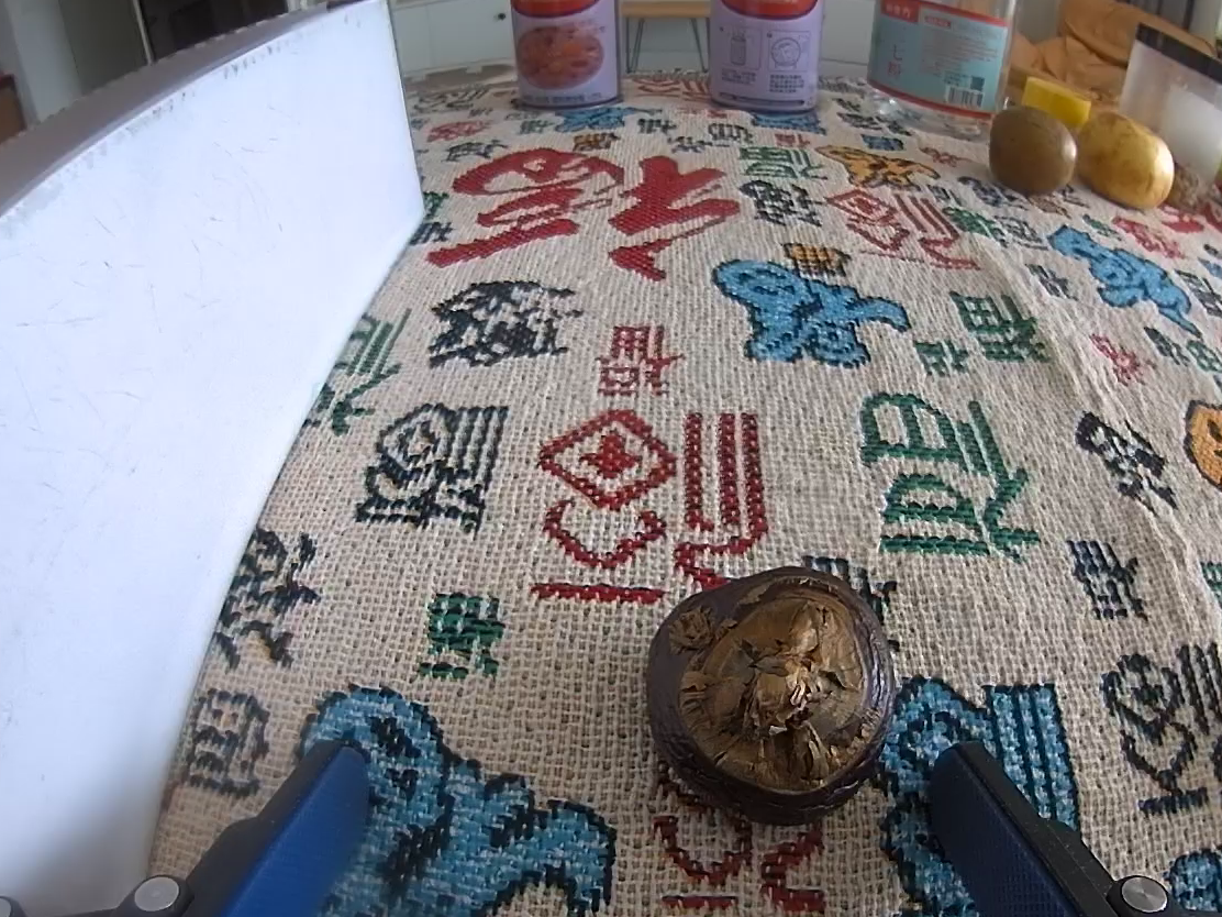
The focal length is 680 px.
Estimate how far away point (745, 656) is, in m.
0.10
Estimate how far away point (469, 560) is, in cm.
14.0
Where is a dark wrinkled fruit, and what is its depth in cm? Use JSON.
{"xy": [771, 696], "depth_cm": 8.9}
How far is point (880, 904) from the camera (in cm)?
9.8
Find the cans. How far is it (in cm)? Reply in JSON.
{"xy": [564, 10], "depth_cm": 27.8}
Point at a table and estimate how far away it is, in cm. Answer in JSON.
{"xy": [871, 400], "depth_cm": 16.9}
